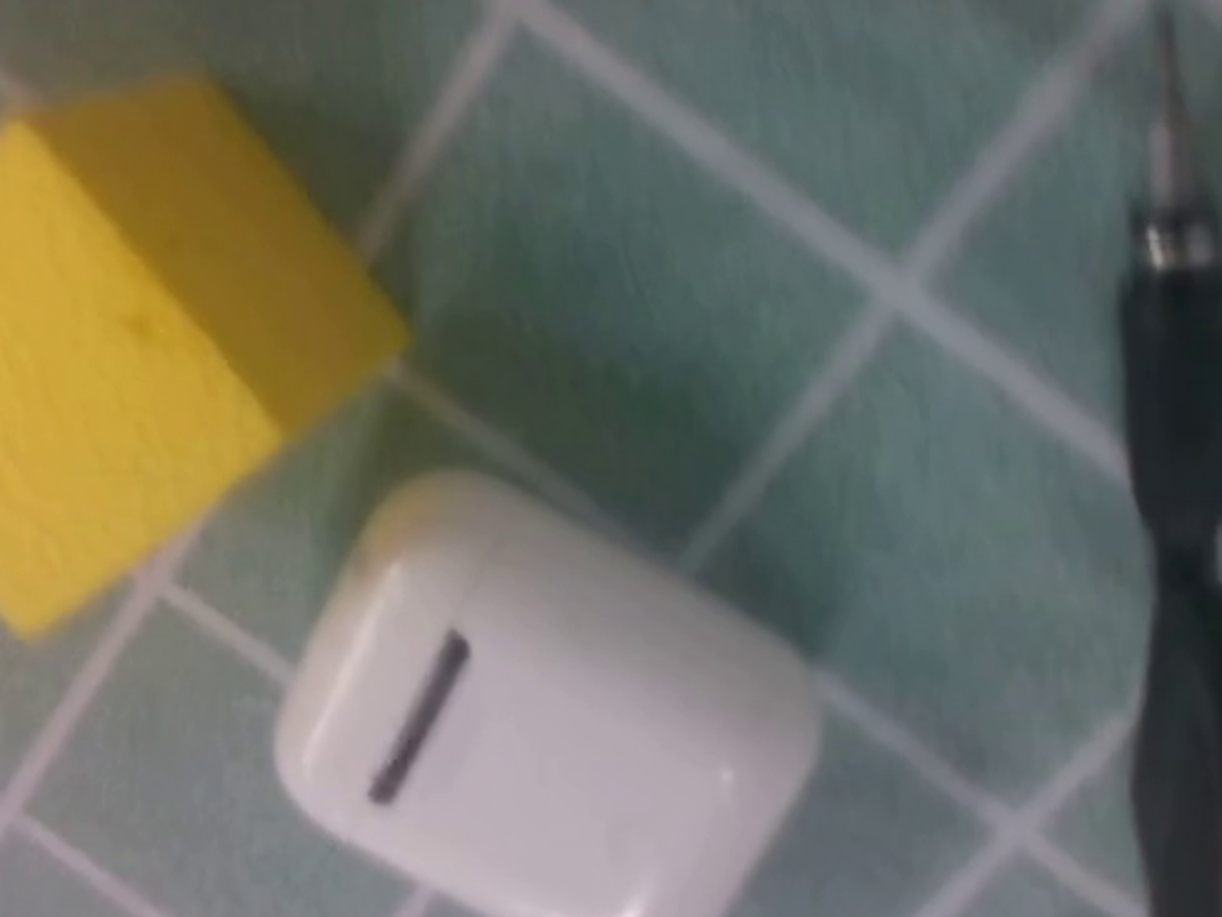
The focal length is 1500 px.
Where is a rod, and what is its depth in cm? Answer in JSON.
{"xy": [1175, 376], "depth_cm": 17.1}
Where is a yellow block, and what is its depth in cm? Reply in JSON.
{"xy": [121, 336], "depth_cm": 15.5}
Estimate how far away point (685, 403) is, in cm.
18.5
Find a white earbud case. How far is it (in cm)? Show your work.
Position in the image: (546, 713)
Edge pixels: (324, 608), (765, 848)
Size in the image = √((765 − 324)² + (848 − 608)²) = 502 px
True size ≈ 5.9 cm
Depth = focal length × true size / size in the image = 1500 × 5.9 / 502 = 17.6 cm
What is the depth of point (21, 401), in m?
0.16
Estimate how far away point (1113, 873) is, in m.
0.20
